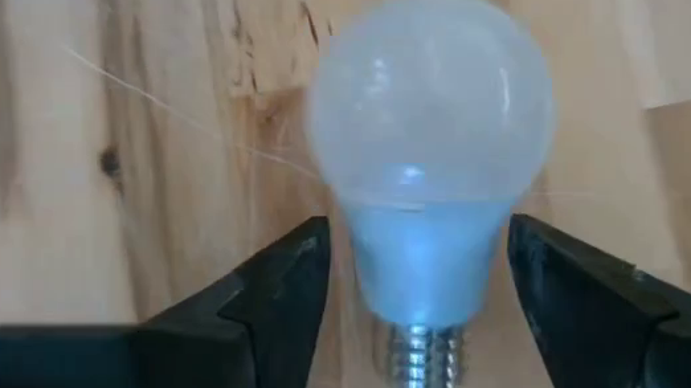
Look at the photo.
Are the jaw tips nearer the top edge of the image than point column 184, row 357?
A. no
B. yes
B
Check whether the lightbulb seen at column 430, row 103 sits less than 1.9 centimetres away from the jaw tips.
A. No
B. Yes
A
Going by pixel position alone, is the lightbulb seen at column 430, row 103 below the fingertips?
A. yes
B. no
B
